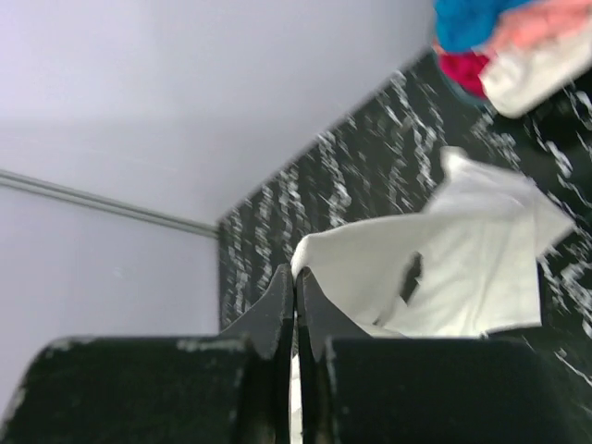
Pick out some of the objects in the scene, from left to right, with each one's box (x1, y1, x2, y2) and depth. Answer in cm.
1. blue cloth: [435, 0, 532, 53], 50.7 cm
2. red cloth: [438, 53, 489, 98], 53.0 cm
3. pink cloth: [482, 0, 592, 56], 42.5 cm

